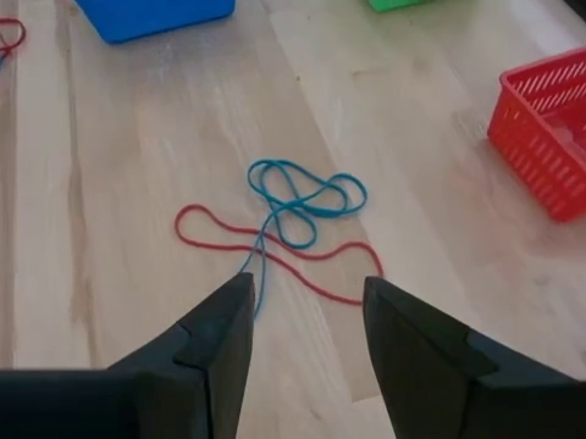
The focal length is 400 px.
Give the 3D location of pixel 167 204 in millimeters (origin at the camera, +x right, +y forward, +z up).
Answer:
(-90, 280, 11)

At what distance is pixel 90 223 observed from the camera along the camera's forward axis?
0.270 m

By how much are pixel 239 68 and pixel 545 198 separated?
26.4cm

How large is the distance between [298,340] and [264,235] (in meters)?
0.074

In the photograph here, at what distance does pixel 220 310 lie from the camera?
0.079 m

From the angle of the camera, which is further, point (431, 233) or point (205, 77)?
point (205, 77)

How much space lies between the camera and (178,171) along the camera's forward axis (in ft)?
0.967

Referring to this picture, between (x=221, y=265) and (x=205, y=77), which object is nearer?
(x=221, y=265)

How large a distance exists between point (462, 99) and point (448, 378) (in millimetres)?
329

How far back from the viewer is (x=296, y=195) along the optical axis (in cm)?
29.0

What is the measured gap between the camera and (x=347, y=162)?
0.307m

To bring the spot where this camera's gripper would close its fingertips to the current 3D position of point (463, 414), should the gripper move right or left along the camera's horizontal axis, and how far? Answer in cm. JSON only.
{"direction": "right", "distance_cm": 2.1}

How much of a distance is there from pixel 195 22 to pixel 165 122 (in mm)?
123

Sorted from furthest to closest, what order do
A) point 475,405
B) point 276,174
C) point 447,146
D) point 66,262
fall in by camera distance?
point 447,146 → point 276,174 → point 66,262 → point 475,405

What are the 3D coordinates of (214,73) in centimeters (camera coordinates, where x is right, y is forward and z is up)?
(-7.0, 34.5, 12.8)

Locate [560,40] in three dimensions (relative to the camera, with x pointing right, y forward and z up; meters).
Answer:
(0.257, 0.388, 0.172)

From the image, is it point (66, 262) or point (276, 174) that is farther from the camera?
point (276, 174)

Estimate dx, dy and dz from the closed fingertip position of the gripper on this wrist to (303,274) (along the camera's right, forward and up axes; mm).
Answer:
(1, 152, -18)

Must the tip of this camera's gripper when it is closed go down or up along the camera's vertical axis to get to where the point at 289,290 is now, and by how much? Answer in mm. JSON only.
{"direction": "down", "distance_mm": 27}

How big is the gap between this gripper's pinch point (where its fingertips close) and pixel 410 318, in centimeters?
3.5

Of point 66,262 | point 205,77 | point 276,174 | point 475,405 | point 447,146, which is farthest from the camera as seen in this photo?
point 205,77

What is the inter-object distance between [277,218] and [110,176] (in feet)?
0.426

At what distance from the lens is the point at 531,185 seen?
0.979 feet

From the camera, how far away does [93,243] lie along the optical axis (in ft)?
0.862

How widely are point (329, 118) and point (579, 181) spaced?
17.7 cm

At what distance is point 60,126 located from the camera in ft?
1.013

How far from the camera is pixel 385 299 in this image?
9.0 cm
